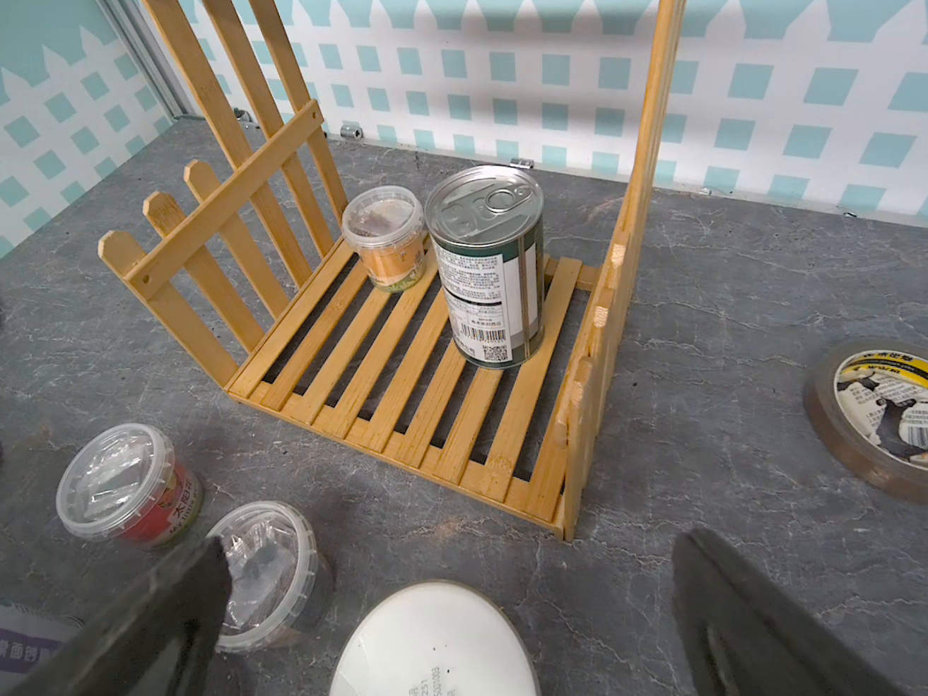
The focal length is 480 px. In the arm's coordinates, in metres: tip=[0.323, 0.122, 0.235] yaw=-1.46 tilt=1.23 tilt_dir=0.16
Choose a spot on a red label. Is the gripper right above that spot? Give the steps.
Red label: at (162, 511)
Going straight down, the gripper lands at: (497, 681)
Offset right in the picture: about -0.225 m
Offset up in the picture: about 0.099 m
Picture right, in the arm's axes = (cos(yaw), sin(yaw)) = (cos(-1.46), sin(-1.46)) = (0.111, -0.994)
Picture up, in the arm's axes = (-sin(yaw), cos(yaw)) = (0.994, 0.111)
Move = offset right * picture right + offset up * picture up = -0.225 * (0.111, -0.994) + 0.099 * (0.994, 0.111) = (0.073, 0.235) m
Target = tip + move = (0.323, 0.122) + (0.073, 0.235) = (0.396, 0.357) m
Distance to move = sqrt(0.073^2 + 0.235^2) = 0.246 m
Lined up (within 0.02 m)? 0.246 >= 0.02, so no
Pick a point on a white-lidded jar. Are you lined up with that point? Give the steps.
White-lidded jar: at (433, 663)
Going straight down, the gripper lands at: (497, 681)
Offset right in the picture: about -0.026 m
Offset up in the picture: about 0.006 m
Picture right, in the arm's axes = (cos(yaw), sin(yaw)) = (cos(-1.46), sin(-1.46)) = (0.111, -0.994)
Picture up, in the arm's axes = (-sin(yaw), cos(yaw)) = (0.994, 0.111)
Move = offset right * picture right + offset up * picture up = -0.026 * (0.111, -0.994) + 0.006 * (0.994, 0.111) = (0.003, 0.027) m
Target = tip + move = (0.323, 0.122) + (0.003, 0.027) = (0.326, 0.149) m
Distance to move = sqrt(0.003^2 + 0.027^2) = 0.027 m
Lined up (within 0.02 m)? 0.027 >= 0.02, so no
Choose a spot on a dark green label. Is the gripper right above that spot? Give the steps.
Dark green label: at (487, 268)
Going straight down, the gripper lands at: (497, 681)
Offset right in the picture: about 0.008 m, ignoring height (the point only appears left of the landing spot because of the viewpoint)
Offset up in the picture: about 0.193 m
Picture right, in the arm's axes = (cos(yaw), sin(yaw)) = (cos(-1.46), sin(-1.46)) = (0.111, -0.994)
Picture up, in the arm's axes = (-sin(yaw), cos(yaw)) = (0.994, 0.111)
Move = offset right * picture right + offset up * picture up = 0.008 * (0.111, -0.994) + 0.193 * (0.994, 0.111) = (0.193, 0.013) m
Target = tip + move = (0.323, 0.122) + (0.193, 0.013) = (0.516, 0.135) m
Distance to move = sqrt(0.193^2 + 0.013^2) = 0.193 m
Lined up (within 0.02 m)? 0.193 >= 0.02, so no
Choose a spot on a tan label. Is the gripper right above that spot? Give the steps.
Tan label: at (385, 239)
Going straight down, the gripper lands at: (497, 681)
Offset right in the picture: about -0.073 m
Offset up in the picture: about 0.275 m
Picture right, in the arm's axes = (cos(yaw), sin(yaw)) = (cos(-1.46), sin(-1.46)) = (0.111, -0.994)
Picture up, in the arm's axes = (-sin(yaw), cos(yaw)) = (0.994, 0.111)
Move = offset right * picture right + offset up * picture up = -0.073 * (0.111, -0.994) + 0.275 * (0.994, 0.111) = (0.265, 0.103) m
Target = tip + move = (0.323, 0.122) + (0.265, 0.103) = (0.588, 0.225) m
Distance to move = sqrt(0.265^2 + 0.103^2) = 0.284 m
Lined up (within 0.02 m)? 0.284 >= 0.02, so no
